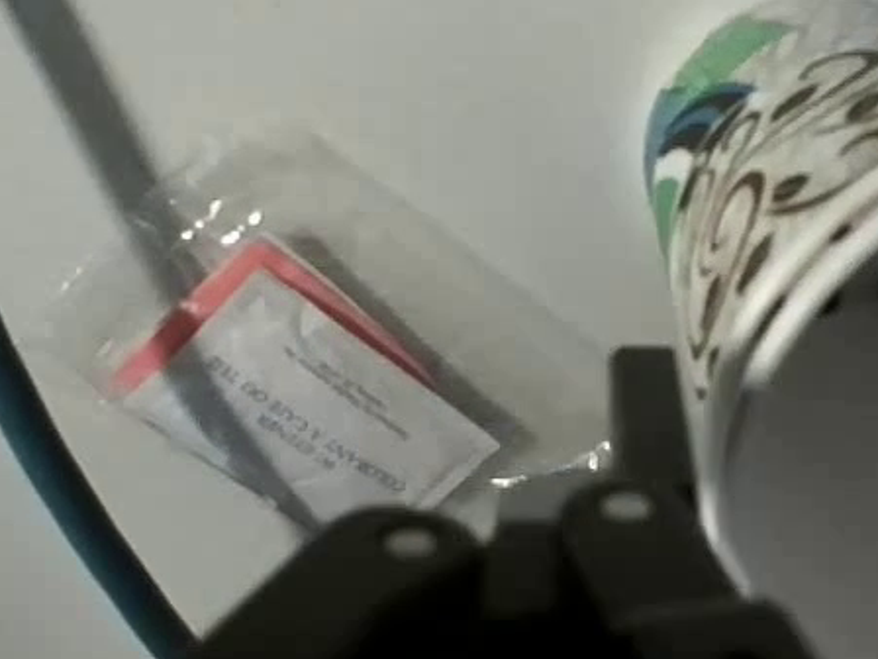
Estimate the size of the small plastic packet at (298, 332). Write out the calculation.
Physical size ≈ 9.7 cm
Edges: (137, 215), (511, 487)
Apparent size = √((511 - 137)² + (487 - 215)²) = 462 px
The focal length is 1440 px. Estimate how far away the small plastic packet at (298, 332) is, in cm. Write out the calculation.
Distance from the camera = focal length × physical size / apparent size = 1440 × 9.7 / 462 = 30.2 cm
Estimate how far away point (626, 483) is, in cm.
13.2
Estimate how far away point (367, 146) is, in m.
0.27
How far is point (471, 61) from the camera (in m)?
0.27
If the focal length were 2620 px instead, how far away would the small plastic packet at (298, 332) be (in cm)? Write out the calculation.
Distance from the camera = focal length × physical size / apparent size = 2620 × 9.7 / 462 = 55.0 cm
